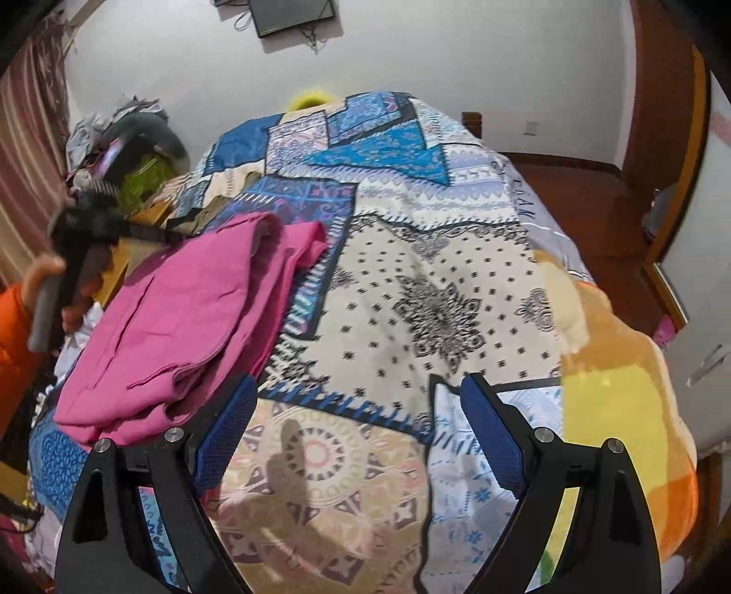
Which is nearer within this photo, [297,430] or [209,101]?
[297,430]

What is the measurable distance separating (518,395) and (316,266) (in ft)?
0.688

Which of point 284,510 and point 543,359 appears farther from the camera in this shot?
point 543,359

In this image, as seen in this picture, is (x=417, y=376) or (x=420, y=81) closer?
(x=417, y=376)

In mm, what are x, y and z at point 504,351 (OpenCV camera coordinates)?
(127, 42, 220)

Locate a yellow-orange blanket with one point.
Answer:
(617, 389)

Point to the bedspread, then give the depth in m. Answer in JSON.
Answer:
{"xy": [434, 297], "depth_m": 0.272}

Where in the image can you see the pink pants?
(183, 310)

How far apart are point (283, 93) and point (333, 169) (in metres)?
1.279

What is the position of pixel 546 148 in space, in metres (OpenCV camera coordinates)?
(1.242, -1.014, 1.341)

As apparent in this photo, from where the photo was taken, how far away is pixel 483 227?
31.5 centimetres

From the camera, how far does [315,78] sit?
1.133 m

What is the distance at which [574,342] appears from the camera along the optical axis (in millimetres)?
190

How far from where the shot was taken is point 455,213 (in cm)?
34.7

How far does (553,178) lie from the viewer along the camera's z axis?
1330 millimetres

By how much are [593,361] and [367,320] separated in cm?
19.9

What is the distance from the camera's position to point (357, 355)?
7.28 inches

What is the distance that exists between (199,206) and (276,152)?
0.245m

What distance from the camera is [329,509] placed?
115 mm

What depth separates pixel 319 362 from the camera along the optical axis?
176 millimetres
